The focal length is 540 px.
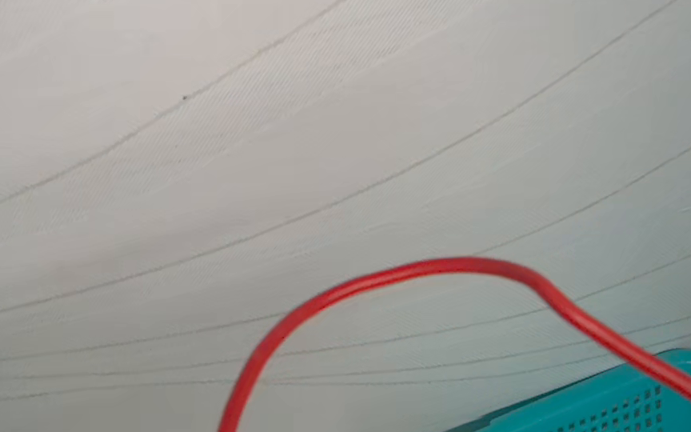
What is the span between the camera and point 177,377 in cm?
37.3

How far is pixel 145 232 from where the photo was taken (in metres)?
0.31

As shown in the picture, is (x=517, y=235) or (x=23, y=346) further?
(x=517, y=235)

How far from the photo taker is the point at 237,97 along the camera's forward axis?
287mm

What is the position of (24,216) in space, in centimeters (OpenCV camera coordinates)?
(-18.2, 0.1, 27.2)

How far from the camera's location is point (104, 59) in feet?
0.82

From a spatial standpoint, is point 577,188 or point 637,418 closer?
point 577,188

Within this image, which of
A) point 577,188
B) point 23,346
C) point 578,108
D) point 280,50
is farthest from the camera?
point 577,188

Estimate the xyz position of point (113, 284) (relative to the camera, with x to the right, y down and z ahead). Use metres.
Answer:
(-0.146, 0.041, 0.316)

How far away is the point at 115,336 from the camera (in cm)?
33.6

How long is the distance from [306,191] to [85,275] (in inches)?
5.71

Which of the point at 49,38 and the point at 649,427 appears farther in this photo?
the point at 649,427

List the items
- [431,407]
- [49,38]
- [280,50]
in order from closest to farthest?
[49,38] → [280,50] → [431,407]

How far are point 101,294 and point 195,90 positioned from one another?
0.454 feet

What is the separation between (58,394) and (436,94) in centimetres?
30.7

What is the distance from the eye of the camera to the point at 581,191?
16.44 inches

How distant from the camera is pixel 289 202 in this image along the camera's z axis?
333 mm

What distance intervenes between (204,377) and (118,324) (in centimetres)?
7.9

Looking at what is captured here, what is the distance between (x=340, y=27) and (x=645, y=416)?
435mm

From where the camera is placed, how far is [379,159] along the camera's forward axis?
342 mm

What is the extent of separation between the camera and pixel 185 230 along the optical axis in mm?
317

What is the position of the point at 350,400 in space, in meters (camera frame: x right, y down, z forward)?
(-0.002, 0.134, 0.447)

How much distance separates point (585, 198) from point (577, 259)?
0.169ft
